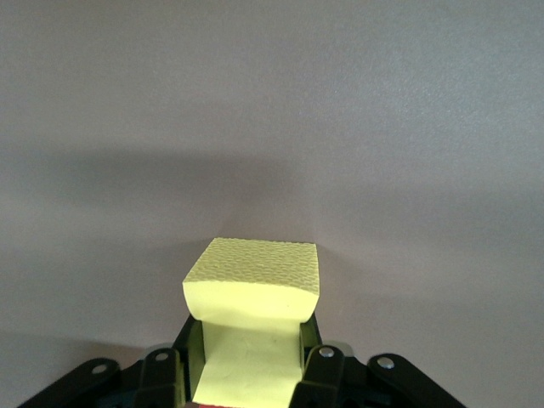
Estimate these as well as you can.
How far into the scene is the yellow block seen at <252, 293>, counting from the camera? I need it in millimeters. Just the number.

131

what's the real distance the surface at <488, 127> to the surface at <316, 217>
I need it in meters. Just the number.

0.105

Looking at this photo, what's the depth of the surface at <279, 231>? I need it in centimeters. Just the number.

19.4

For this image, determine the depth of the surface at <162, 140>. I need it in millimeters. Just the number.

187

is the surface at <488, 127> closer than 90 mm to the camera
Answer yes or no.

no

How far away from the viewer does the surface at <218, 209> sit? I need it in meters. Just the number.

0.193

